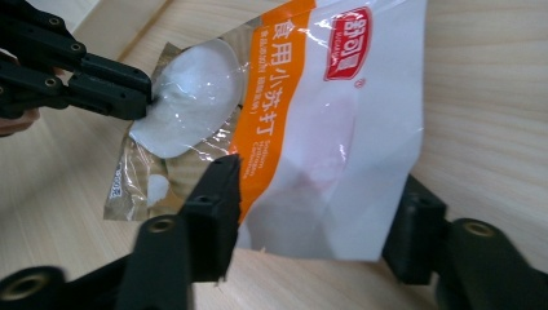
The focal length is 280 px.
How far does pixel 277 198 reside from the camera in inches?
4.33

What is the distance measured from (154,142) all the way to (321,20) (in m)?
0.12

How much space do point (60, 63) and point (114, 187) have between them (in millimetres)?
86

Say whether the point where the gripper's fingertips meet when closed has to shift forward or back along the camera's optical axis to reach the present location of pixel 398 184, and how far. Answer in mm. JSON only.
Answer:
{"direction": "back", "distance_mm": 40}

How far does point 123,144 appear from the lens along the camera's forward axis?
0.19 metres

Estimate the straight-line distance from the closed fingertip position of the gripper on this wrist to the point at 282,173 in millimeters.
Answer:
10

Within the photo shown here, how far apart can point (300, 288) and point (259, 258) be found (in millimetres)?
25

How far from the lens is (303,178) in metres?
0.11

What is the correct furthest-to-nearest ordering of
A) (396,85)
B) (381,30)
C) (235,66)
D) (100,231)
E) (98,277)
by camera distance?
(100,231)
(235,66)
(381,30)
(396,85)
(98,277)

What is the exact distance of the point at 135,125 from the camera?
0.616ft

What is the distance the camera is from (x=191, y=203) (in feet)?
0.24

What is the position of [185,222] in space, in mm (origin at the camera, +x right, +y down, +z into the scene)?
(-22, 17, 69)

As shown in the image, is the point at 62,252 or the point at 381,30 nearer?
the point at 381,30

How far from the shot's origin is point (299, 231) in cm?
9.7

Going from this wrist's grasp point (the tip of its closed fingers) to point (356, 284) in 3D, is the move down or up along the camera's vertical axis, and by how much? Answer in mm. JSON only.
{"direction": "down", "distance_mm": 46}

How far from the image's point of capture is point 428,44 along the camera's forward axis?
0.14 meters

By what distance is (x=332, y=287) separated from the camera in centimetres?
11.7

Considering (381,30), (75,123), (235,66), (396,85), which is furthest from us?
(75,123)

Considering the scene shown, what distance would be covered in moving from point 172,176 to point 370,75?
0.12 meters

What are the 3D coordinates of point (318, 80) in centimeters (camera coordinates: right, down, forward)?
(2.2, -3.5, 13.4)

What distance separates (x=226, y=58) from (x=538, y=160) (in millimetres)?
161

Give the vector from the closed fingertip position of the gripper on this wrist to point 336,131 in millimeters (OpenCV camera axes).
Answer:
(16, -16, 0)

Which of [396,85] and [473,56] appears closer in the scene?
[396,85]

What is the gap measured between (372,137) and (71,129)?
0.32m

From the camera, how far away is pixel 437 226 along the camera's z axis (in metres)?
0.07

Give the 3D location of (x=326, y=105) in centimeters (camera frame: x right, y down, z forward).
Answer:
(2.3, -2.2, 12.3)
